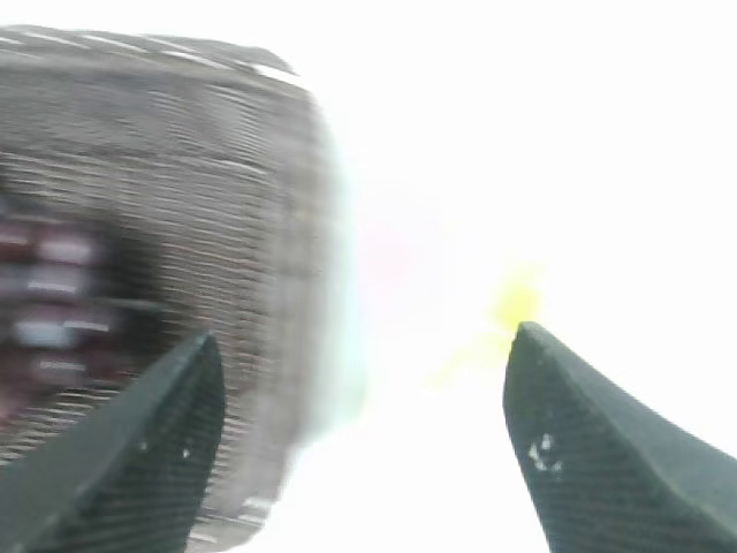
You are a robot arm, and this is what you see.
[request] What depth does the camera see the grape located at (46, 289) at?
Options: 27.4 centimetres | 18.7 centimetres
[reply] 27.4 centimetres
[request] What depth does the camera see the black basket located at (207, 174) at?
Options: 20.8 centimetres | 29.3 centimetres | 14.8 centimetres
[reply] 29.3 centimetres
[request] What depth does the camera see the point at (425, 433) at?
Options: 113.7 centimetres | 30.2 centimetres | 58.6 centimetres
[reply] 30.2 centimetres
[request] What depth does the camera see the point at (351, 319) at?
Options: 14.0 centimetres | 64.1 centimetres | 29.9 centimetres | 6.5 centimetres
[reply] 29.9 centimetres
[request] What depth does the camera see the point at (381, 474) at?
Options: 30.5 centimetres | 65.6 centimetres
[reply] 30.5 centimetres
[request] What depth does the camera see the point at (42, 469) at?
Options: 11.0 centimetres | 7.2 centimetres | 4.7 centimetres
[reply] 7.2 centimetres
